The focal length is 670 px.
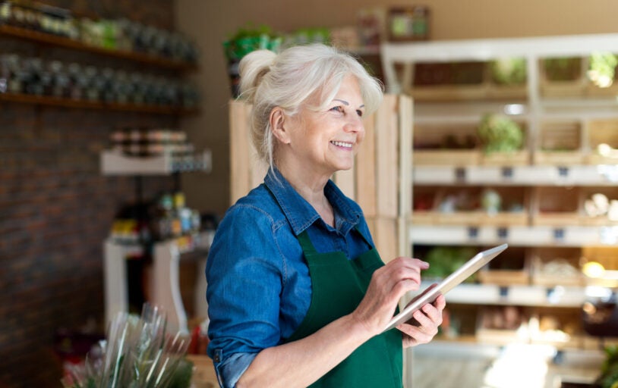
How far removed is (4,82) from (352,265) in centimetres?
344

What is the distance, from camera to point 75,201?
516 centimetres

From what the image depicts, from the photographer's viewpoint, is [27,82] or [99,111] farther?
[99,111]

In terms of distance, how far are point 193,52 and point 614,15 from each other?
12.2 feet

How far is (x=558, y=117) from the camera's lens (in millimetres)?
4809

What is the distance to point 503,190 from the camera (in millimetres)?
5129

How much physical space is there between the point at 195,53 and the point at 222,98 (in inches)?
19.9

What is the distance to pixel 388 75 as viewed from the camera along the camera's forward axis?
16.0 feet

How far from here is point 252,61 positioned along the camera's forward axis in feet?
5.07

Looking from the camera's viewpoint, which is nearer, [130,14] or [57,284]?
[57,284]

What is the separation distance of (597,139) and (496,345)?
5.40 feet

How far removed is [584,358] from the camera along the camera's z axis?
459 centimetres

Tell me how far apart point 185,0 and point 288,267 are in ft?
19.1

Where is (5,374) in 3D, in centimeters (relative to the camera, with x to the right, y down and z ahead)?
(-202, 121, 447)

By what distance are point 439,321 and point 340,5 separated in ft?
16.7

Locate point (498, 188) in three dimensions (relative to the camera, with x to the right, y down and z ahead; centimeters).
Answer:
(146, -4, 515)

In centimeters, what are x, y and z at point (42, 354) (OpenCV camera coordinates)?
(-189, 114, 475)

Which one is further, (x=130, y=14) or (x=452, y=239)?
(x=130, y=14)

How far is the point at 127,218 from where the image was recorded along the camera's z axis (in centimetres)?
500

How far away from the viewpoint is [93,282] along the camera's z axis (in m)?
5.37

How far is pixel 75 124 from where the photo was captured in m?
5.17
